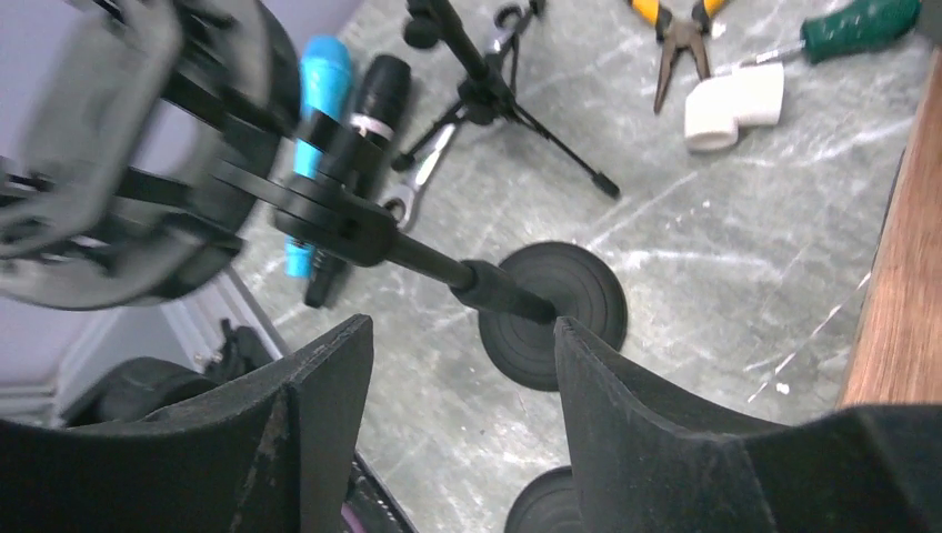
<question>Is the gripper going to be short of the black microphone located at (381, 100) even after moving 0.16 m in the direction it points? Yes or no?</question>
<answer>yes</answer>
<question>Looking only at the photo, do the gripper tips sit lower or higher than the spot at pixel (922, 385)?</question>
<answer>higher</answer>
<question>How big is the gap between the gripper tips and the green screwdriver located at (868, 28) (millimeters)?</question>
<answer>approximately 330 mm</answer>
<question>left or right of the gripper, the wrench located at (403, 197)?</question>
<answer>left</answer>
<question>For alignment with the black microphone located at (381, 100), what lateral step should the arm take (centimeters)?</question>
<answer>8.2 cm left</answer>
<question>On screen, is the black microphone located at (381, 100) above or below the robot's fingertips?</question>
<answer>above</answer>
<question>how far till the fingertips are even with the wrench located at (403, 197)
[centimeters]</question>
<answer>approximately 23.6 cm</answer>
